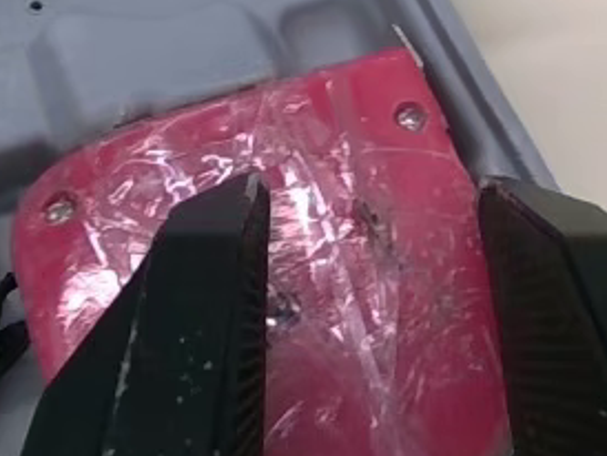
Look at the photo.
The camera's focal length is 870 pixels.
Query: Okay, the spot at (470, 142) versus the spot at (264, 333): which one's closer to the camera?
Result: The spot at (264, 333)
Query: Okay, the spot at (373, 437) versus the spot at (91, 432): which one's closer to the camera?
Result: The spot at (91, 432)
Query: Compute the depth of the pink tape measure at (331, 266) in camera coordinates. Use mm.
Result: Around 104 mm
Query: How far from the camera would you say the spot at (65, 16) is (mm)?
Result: Around 121 mm
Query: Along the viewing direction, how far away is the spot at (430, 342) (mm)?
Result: Around 102 mm
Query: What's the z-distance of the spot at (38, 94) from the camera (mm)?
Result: Around 118 mm
